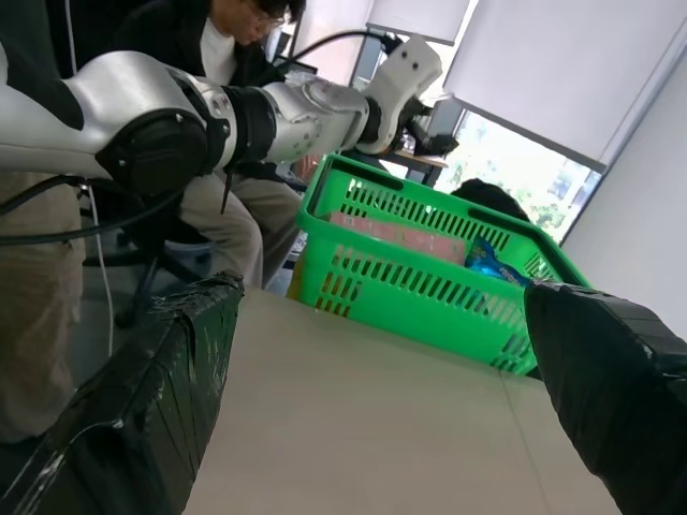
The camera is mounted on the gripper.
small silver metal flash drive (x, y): No small silver metal flash drive in view.
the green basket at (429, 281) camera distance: 447 millimetres.
